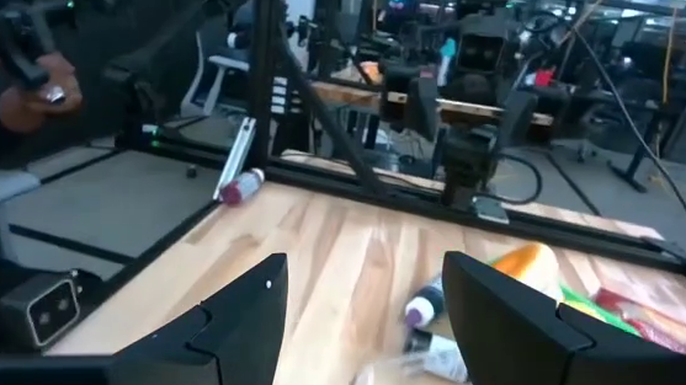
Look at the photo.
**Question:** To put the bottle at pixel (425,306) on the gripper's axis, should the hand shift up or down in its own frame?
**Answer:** It's down.

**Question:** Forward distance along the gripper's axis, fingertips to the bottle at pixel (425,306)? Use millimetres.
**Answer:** 260 millimetres or so.

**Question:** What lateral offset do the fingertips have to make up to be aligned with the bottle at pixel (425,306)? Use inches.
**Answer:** Approximately 3.2 inches right.

